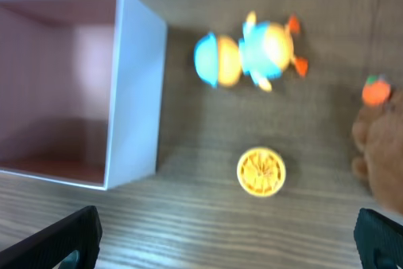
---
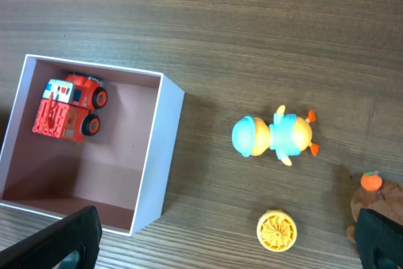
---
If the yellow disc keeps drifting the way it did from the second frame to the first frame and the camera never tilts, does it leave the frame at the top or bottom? Top.
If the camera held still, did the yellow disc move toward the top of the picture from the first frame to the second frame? No.
